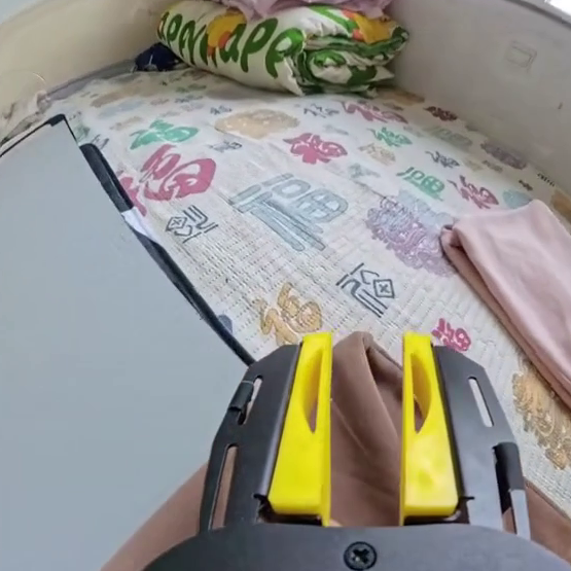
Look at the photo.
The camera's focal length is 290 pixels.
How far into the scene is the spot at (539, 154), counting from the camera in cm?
I'd say 94.0 centimeters.

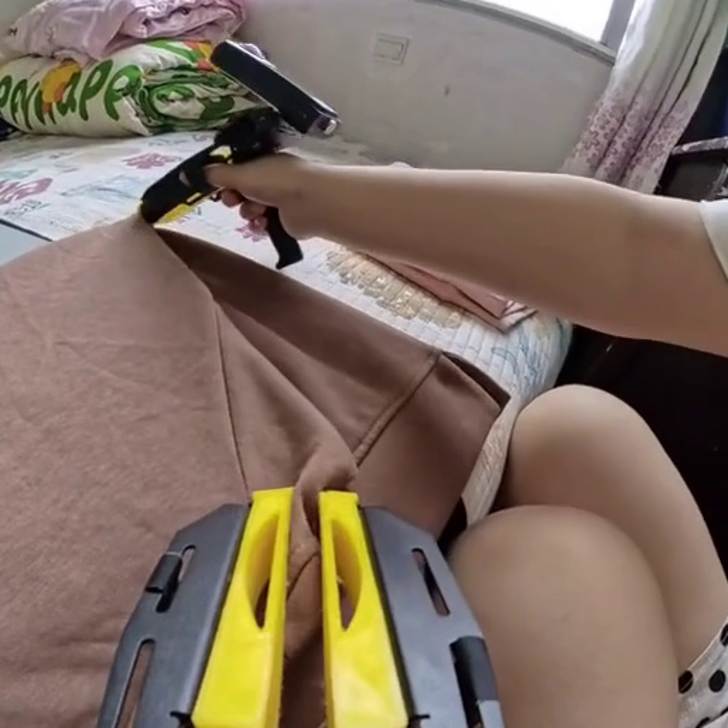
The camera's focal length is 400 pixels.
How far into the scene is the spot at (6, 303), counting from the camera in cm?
I'd say 32.2 centimeters.

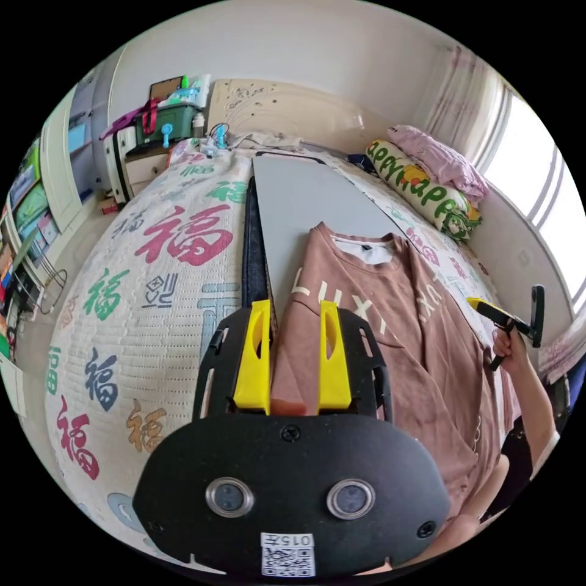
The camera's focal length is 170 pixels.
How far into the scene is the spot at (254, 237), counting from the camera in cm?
I'd say 41.0 centimeters.

